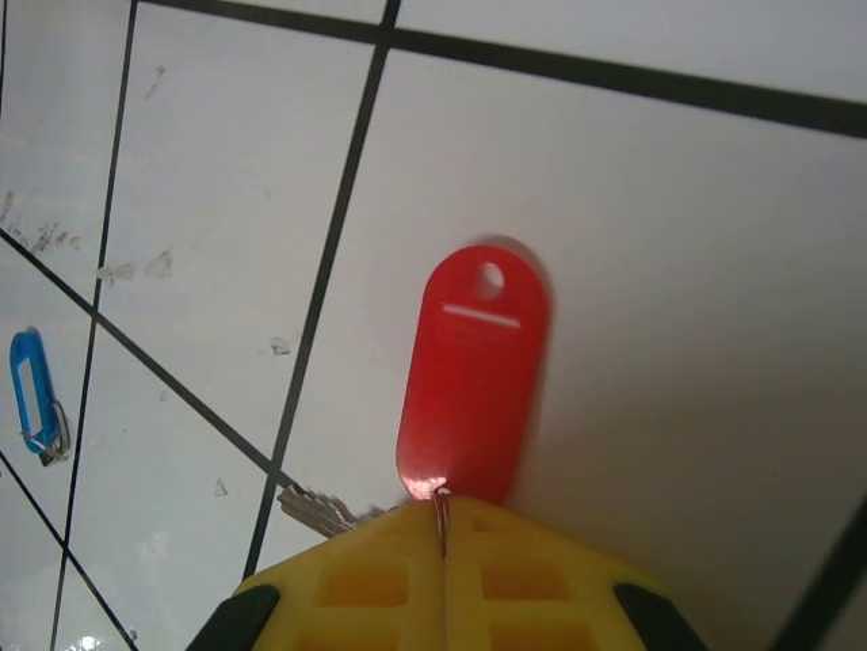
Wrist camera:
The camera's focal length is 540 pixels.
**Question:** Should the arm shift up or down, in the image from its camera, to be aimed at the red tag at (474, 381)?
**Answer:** up

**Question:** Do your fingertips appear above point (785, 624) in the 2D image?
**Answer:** yes

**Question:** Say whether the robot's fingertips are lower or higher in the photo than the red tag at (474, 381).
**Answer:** lower

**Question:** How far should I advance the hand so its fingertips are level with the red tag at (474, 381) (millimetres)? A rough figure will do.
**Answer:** 12 mm

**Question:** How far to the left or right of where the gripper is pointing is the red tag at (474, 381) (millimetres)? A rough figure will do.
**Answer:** 5 mm right

